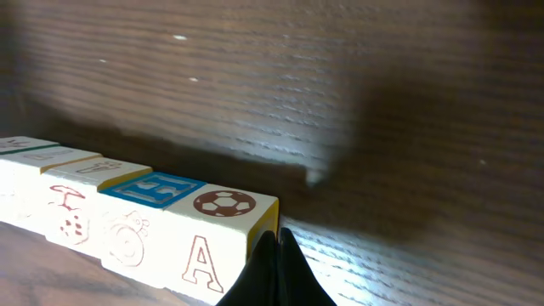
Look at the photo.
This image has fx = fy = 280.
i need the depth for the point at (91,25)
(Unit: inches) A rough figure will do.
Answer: around 5 inches
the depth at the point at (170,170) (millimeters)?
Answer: around 124 millimeters
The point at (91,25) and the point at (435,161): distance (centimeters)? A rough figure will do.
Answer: around 15 centimeters
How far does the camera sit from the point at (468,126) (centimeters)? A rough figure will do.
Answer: around 8 centimeters
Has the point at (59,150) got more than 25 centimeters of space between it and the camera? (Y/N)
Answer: N
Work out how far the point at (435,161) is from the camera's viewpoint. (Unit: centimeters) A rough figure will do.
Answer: around 9 centimeters
